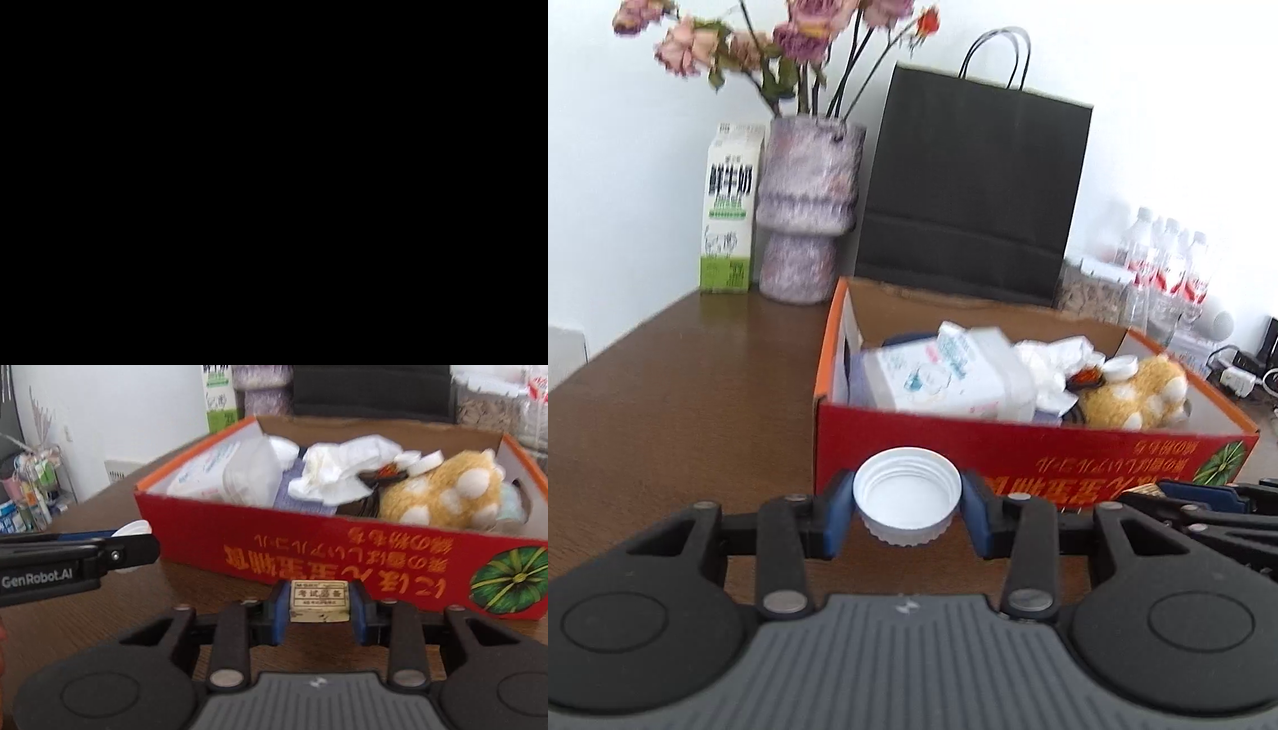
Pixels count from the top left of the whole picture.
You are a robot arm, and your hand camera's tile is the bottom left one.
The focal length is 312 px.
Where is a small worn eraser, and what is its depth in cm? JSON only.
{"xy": [320, 605], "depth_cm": 12.0}
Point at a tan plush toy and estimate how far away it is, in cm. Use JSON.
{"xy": [440, 495], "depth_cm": 21.2}
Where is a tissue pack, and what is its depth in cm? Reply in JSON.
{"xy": [221, 474], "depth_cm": 20.5}
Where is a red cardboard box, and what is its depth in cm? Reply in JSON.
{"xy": [301, 541], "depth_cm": 19.1}
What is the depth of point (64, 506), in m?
1.344
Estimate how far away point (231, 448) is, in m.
0.234
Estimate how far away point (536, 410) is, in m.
0.345
